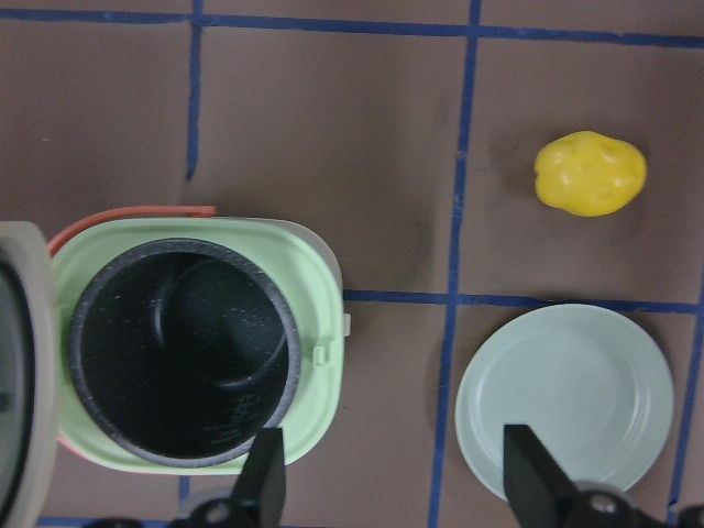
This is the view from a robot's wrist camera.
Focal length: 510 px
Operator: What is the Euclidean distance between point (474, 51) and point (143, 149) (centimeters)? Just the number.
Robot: 30.7
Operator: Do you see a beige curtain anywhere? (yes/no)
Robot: No
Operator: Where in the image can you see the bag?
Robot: Bag not found
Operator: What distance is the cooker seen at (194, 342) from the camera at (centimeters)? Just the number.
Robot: 40.2
